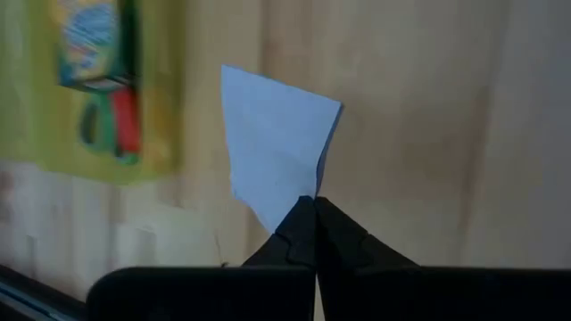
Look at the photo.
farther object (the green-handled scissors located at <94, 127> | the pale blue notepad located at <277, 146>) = The green-handled scissors.
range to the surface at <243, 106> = 13.3 centimetres.
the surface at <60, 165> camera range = 25.7 centimetres.
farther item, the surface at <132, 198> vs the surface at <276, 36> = The surface at <132, 198>.
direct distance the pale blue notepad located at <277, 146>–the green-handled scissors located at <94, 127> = 19.7 centimetres.
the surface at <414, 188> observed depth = 16.8 centimetres.
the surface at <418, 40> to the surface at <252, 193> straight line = 12.3 centimetres.
